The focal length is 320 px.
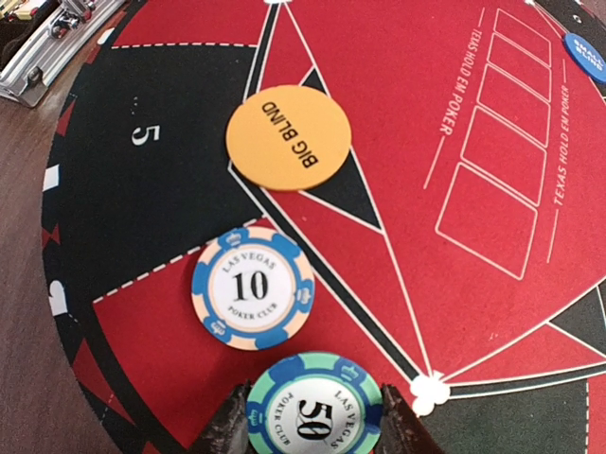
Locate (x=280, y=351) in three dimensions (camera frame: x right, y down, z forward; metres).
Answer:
(-0.011, 0.039, 0.104)

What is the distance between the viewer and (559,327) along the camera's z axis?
0.109 m

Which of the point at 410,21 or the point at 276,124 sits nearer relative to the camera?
the point at 276,124

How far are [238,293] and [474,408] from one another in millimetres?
99

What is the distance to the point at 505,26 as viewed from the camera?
15.3cm

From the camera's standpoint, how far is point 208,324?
0.095 meters

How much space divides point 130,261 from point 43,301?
0.053 meters

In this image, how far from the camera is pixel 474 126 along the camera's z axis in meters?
0.130

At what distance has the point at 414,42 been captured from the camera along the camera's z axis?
0.463 ft

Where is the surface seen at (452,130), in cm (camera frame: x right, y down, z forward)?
(6.3, -4.7, 12.8)

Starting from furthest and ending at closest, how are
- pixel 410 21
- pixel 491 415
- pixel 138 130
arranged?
pixel 410 21 → pixel 138 130 → pixel 491 415

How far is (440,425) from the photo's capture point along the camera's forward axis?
99mm

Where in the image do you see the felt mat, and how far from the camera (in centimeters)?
(398,113), 12.8 centimeters

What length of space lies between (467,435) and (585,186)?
13.9 centimetres

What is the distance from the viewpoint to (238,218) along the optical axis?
114 millimetres

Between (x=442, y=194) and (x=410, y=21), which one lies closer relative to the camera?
(x=442, y=194)

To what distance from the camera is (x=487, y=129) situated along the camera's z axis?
5.11 inches

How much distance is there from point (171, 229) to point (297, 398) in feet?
0.248
